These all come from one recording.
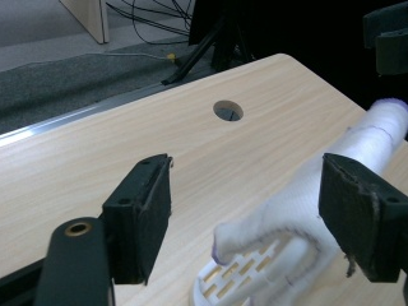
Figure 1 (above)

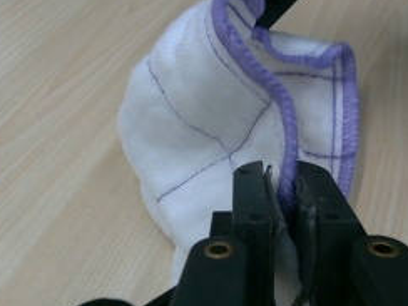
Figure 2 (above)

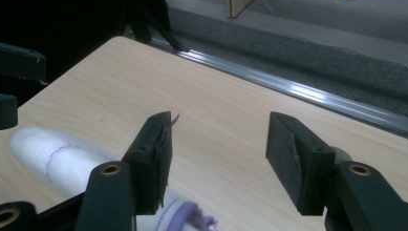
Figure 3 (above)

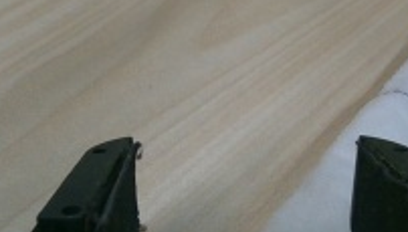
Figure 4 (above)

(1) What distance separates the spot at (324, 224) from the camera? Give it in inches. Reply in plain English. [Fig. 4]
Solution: It's 5.0 inches away.
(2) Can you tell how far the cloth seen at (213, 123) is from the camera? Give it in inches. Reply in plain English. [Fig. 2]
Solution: I'd say 5.8 inches.
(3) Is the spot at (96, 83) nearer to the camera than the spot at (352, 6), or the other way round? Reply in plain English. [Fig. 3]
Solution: Going with the spot at (96, 83).
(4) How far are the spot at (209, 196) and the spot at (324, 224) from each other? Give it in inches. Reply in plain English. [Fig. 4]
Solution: About 1.4 inches apart.
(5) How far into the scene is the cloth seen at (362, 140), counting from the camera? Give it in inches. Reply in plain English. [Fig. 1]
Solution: Depth: 5.6 inches.
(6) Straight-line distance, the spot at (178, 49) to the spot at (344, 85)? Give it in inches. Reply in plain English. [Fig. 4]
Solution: It's about 2.5 inches.
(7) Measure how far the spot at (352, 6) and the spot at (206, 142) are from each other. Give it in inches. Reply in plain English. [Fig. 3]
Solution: 69.5 inches
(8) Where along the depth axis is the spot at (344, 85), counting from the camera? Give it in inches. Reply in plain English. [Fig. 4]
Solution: Approximately 6.4 inches.
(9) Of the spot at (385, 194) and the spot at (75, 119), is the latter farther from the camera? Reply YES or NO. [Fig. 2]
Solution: YES
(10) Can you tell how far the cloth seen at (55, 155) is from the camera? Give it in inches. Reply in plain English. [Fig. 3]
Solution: It's roughly 5.3 inches from the lens.
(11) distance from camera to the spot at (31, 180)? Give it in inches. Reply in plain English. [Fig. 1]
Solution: Approximately 12.3 inches.
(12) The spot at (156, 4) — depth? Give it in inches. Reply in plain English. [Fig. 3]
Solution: Roughly 53.1 inches from the viewpoint.
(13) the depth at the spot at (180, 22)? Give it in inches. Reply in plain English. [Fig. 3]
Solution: It's roughly 67.9 inches from the lens.
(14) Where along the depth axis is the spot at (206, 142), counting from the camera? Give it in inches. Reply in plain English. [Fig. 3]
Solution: 14.1 inches from the camera.
